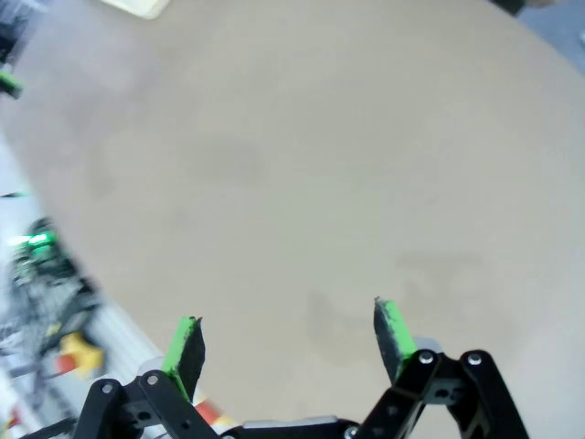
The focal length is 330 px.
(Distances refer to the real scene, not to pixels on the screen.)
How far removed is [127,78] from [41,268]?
0.454 metres

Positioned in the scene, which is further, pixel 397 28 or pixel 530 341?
pixel 397 28

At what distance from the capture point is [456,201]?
0.953 ft

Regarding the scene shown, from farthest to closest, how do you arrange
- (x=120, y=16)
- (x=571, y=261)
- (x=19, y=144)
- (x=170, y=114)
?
(x=19, y=144)
(x=120, y=16)
(x=170, y=114)
(x=571, y=261)

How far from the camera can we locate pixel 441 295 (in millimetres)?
292

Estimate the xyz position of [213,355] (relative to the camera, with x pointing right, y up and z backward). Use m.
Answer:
(-0.089, -0.148, -0.354)

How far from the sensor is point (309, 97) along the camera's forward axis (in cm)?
32.6

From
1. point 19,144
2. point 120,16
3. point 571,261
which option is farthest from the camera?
point 19,144

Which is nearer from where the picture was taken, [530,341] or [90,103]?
[530,341]

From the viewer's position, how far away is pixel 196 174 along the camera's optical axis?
35.7cm

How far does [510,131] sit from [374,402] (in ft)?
1.033

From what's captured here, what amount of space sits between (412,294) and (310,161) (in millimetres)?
165

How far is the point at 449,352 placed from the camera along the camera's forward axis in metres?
0.288

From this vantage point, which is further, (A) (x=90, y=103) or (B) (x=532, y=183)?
(A) (x=90, y=103)

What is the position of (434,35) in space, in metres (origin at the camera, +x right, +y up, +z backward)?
(0.157, 0.209, -0.295)

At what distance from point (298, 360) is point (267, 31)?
369 millimetres

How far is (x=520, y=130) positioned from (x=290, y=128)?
0.244 meters

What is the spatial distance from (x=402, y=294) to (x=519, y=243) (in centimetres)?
13.2

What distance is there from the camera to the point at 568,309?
0.829 feet

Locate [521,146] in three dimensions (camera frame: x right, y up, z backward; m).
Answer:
(0.235, 0.081, -0.273)

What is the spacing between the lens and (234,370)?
347 millimetres

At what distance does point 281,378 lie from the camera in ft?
1.091

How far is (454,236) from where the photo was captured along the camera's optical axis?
290mm
